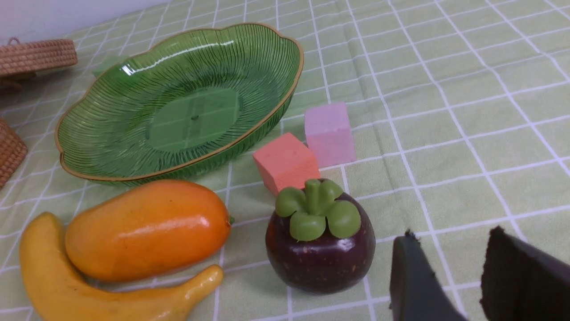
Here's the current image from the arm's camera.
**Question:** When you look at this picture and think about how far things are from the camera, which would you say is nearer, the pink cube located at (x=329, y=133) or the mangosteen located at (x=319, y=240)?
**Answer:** The mangosteen

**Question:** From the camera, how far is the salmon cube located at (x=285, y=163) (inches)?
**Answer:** 11.5 inches

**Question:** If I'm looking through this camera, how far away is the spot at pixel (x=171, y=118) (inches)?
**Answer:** 17.5 inches

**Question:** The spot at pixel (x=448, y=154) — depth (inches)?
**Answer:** 12.1 inches

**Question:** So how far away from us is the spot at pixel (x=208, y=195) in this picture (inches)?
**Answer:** 11.2 inches

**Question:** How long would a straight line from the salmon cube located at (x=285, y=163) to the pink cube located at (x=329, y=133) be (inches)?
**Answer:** 1.7 inches

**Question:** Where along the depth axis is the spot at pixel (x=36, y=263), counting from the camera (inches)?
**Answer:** 11.1 inches

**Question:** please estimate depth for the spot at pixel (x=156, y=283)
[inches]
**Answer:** 11.2 inches

